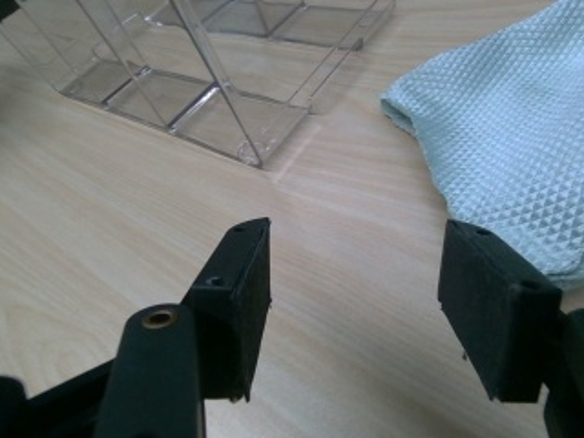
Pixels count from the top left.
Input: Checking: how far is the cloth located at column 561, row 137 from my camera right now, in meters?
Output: 0.138 m
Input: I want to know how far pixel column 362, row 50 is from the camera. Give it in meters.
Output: 0.243 m
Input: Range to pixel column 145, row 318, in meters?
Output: 0.069 m
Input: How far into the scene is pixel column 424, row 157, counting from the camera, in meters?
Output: 0.161 m
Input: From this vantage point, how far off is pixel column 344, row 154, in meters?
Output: 0.196 m
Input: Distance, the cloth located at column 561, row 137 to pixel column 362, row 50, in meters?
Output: 0.140 m
